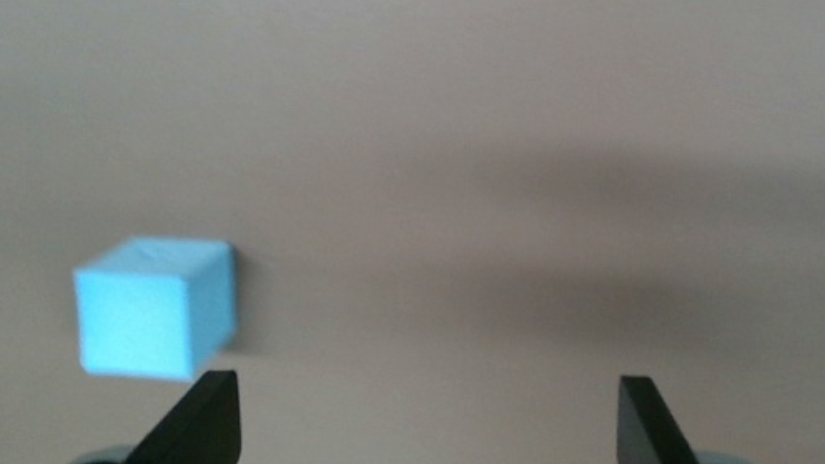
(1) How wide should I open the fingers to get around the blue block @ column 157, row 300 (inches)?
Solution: 3.3
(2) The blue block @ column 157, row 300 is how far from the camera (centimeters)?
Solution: 34.0
